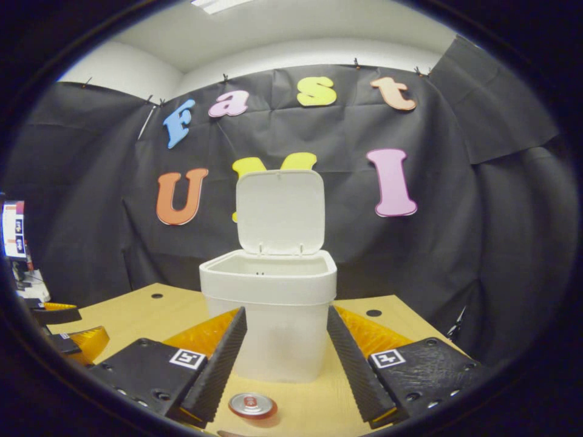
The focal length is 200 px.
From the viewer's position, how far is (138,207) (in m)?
0.789

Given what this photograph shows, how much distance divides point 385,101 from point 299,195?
0.751 m

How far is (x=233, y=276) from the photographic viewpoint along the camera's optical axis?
23.0 cm

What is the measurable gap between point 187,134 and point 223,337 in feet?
3.530

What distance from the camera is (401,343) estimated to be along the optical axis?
0.068 metres

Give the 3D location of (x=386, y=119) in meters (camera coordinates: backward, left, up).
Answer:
(-0.663, -0.412, 0.493)

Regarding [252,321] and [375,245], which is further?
[375,245]

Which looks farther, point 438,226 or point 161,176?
point 161,176

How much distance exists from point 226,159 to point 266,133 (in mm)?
219

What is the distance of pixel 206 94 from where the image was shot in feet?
2.746

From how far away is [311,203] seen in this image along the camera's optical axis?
0.393 metres

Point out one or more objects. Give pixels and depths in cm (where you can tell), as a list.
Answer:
- pop can (251, 405)
- garbage bin (268, 321): 22.7 cm

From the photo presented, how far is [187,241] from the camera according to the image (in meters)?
0.760

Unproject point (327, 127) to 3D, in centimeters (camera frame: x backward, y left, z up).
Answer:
(-72.6, -15.0, 43.4)

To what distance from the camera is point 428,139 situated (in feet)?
1.983

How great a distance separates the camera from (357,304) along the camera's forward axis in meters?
0.633

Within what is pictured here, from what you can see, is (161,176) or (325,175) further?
(161,176)

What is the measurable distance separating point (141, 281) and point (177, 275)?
1.022ft
